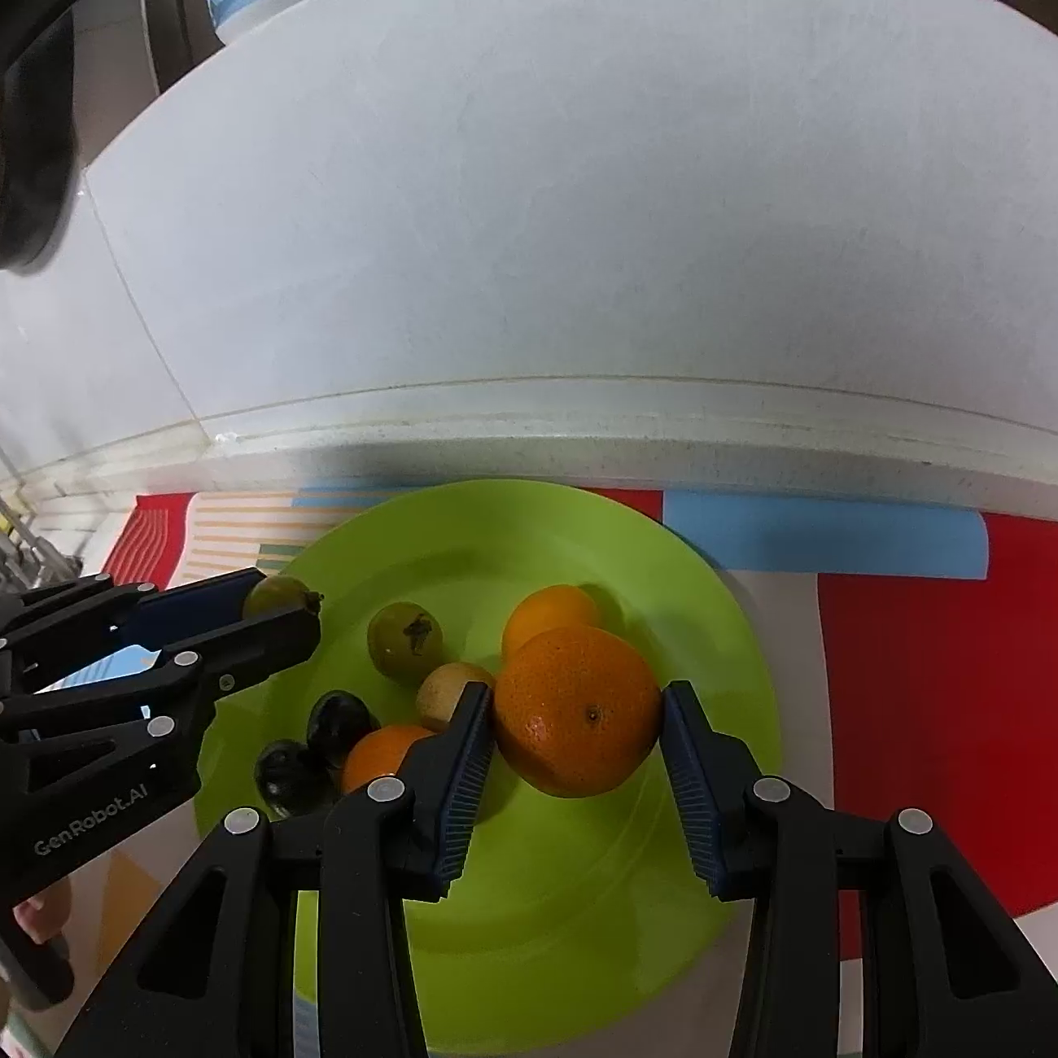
Input: the orange located at [576, 699] how wide
Use a full sentence.
Output: The orange located at [576, 699] is roughly 3.8 cm across.
Input: The orange located at [576, 699] is how far from the green plate located at [576, 909]? Use a full sentence.
Output: The actual distance between the green plate located at [576, 909] and the orange located at [576, 699] is close to 7.4 cm.
Input: What is the distance between the camera and the green plate? Use a full sentence.
Output: The depth of the green plate is 12.0 cm.
